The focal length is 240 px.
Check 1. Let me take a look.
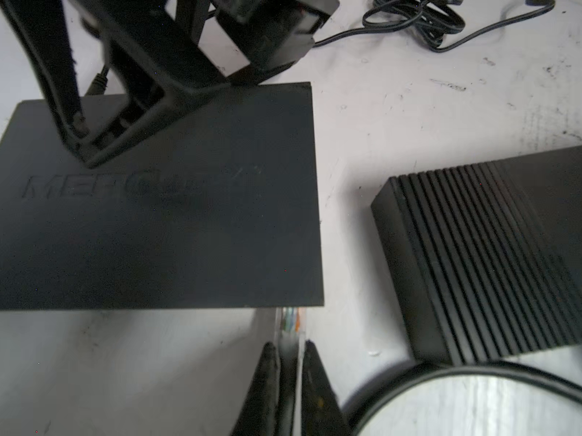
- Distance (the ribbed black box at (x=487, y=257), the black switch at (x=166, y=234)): 4.9 inches
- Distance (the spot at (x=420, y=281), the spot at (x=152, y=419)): 4.6 inches
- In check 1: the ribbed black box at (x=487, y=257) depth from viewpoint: 3.5 inches
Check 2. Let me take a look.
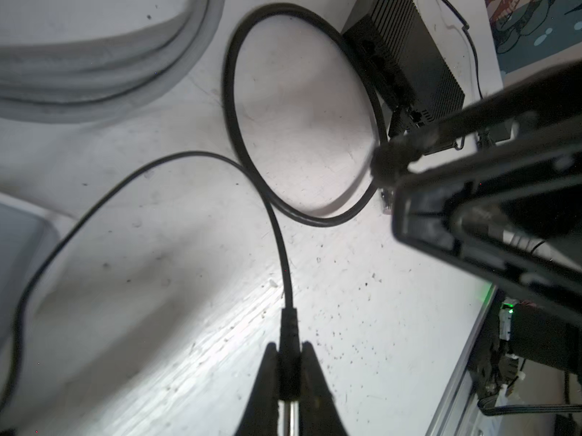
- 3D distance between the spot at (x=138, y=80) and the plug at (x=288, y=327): 4.6 inches
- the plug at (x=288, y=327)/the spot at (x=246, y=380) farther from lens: the spot at (x=246, y=380)
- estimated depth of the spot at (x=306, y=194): 6.5 inches
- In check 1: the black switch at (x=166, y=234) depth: 4.0 inches
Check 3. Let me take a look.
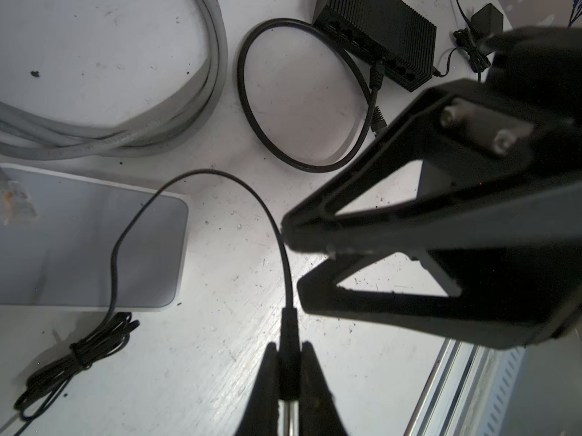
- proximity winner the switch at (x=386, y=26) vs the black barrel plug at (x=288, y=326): the black barrel plug
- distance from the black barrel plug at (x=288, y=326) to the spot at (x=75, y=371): 5.5 inches
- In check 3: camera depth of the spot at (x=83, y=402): 5.8 inches
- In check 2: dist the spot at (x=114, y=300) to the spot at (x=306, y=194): 4.6 inches
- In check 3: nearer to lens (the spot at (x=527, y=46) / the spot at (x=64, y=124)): the spot at (x=527, y=46)
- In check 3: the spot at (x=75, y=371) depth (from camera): 5.6 inches
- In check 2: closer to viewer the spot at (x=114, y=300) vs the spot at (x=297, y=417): the spot at (x=297, y=417)
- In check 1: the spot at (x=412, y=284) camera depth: 3.8 inches
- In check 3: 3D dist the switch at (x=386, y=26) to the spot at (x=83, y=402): 14.8 inches
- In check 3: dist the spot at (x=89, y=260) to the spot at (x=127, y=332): 1.9 inches
